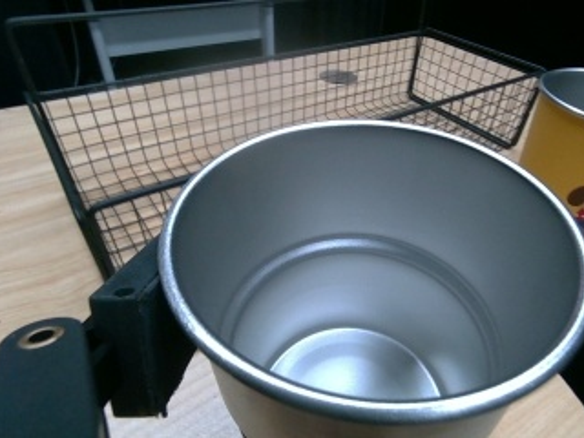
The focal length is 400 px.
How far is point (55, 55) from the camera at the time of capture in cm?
137.5

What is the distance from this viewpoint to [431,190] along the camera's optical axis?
0.09 metres

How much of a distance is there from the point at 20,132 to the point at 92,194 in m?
0.14

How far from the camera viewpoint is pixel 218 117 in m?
0.41

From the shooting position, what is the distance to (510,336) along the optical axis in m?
0.08

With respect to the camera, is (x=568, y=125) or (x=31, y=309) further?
(x=31, y=309)

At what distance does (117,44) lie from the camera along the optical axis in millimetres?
1612

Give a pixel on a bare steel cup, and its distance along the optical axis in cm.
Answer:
(373, 302), 11.5 cm

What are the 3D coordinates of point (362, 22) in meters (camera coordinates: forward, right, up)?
(2.396, 0.433, 1.204)

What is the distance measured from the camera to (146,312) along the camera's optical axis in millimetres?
65

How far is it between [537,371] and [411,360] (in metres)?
0.07

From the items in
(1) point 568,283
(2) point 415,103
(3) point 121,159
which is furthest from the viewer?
(2) point 415,103

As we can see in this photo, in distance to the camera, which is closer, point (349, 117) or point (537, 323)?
point (537, 323)

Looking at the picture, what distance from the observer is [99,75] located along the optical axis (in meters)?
1.83

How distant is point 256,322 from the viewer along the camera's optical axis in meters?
0.10

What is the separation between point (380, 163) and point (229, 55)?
2.25m

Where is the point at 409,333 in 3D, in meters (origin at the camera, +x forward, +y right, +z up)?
(0.112, 0.034, -0.033)

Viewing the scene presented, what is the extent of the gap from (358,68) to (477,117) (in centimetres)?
17.6

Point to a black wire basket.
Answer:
[208,117]

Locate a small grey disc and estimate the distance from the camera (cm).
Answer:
(338, 77), 50.1 cm
